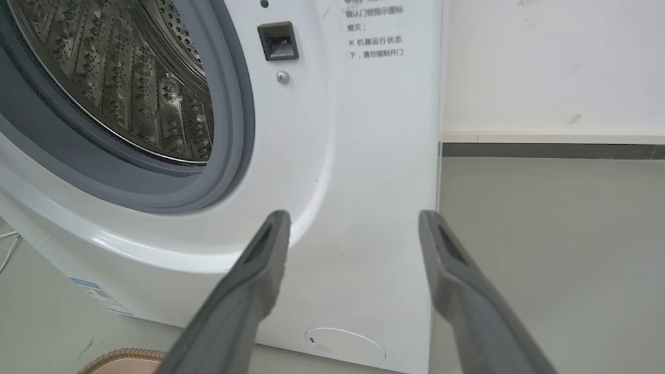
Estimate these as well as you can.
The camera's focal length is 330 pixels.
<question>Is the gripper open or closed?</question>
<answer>The gripper is open.</answer>
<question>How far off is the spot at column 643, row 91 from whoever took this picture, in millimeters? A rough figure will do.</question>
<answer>644 millimetres</answer>
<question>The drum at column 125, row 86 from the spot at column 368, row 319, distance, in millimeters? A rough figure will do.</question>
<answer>556 millimetres</answer>
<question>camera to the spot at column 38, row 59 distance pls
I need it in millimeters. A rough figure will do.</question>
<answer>397 millimetres</answer>
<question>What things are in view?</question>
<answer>Washing machine, gripper fingers, floor, wall, white cord, pinkish object with a textured rim</answer>
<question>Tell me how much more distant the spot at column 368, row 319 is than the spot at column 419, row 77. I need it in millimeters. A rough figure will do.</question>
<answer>194 millimetres</answer>
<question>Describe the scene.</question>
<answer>A white front-loading washing machine stands on a grey floor beside a white wall, with its metal drum visible through the round opening. Two dark gripper fingers reach in from the bottom of the view. Part of a pinkish object with a textured rim shows at the bottom left.</answer>
